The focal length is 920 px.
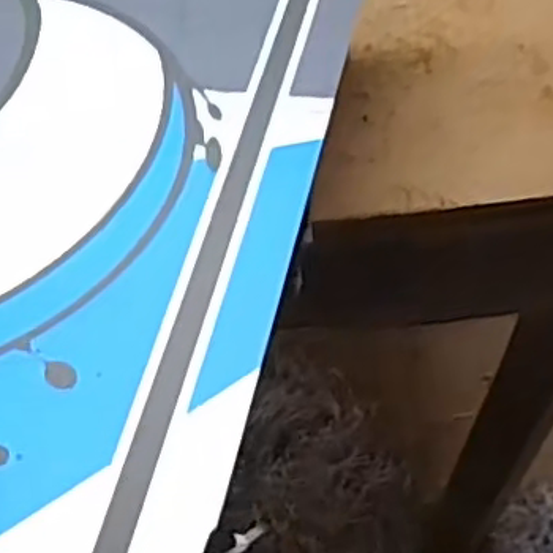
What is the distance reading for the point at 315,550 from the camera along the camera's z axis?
103.2 cm

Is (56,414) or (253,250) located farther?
(253,250)

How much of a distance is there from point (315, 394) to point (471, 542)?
37.9 cm

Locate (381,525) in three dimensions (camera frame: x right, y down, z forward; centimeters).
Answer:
(12.5, 29.9, 109.2)

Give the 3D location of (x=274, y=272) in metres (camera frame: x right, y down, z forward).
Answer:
(-0.001, -0.001, 0.322)

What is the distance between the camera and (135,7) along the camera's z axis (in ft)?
1.468

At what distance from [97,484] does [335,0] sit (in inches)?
10.37

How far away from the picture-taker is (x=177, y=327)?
306 millimetres

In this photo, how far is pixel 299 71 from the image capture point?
1.307 ft

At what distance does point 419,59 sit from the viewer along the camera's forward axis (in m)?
0.623

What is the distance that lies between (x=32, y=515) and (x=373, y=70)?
428mm

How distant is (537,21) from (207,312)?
418 mm

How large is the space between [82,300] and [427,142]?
0.303 m

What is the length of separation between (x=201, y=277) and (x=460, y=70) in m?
0.349

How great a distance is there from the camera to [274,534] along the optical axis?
1064 millimetres

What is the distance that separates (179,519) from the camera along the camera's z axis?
10.17 inches

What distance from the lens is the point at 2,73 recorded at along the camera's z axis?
0.409 m

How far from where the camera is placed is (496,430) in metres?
0.798

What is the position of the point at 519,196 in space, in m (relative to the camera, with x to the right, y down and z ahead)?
(0.134, -0.043, 0.531)
